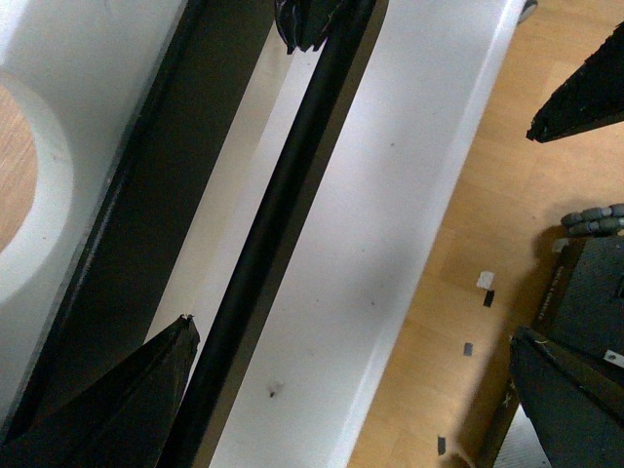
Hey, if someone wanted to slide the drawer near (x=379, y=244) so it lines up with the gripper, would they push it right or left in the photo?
Left
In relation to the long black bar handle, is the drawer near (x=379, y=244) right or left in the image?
Right
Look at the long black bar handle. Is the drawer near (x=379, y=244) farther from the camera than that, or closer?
Farther
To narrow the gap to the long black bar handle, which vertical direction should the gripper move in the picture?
Up
